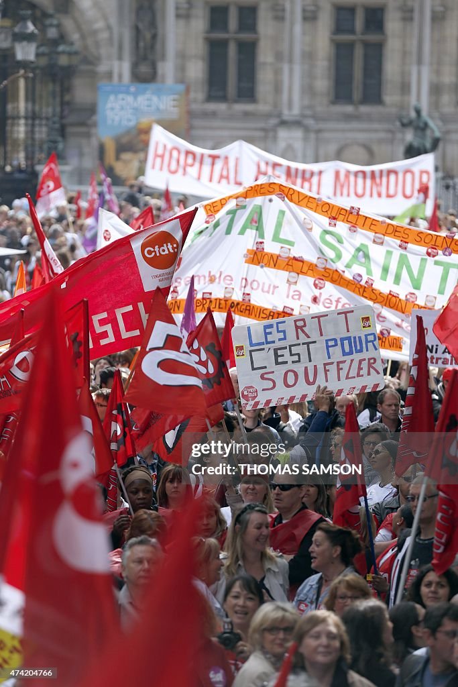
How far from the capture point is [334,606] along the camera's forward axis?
375 inches

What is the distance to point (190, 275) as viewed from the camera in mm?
19098

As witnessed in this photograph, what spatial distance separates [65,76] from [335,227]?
34395 millimetres

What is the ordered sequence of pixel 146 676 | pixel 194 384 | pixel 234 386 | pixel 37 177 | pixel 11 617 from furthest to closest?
1. pixel 37 177
2. pixel 234 386
3. pixel 194 384
4. pixel 11 617
5. pixel 146 676

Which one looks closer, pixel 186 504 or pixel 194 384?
pixel 186 504

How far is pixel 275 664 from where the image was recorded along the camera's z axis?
8.53 metres

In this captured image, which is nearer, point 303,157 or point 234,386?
point 234,386

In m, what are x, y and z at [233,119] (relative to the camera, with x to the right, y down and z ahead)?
(0.08, -4.68, 53.33)

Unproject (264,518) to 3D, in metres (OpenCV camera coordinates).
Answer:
(0.15, 0.72, 10.57)

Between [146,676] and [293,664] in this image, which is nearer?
[146,676]

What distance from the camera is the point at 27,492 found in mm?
7048

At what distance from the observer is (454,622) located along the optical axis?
28.6ft

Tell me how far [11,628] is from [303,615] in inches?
78.3

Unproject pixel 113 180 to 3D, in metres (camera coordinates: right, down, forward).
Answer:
(-2.21, -3.13, 48.94)

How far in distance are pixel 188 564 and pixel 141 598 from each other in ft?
8.88

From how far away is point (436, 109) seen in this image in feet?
175

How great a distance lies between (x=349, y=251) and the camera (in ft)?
60.2

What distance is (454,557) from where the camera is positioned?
10151mm

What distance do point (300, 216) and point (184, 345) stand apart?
532cm

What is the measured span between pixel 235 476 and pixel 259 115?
41.0 m

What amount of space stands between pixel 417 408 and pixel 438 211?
2741 cm

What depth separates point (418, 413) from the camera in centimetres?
1286

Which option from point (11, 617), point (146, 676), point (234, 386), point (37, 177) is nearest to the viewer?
point (146, 676)
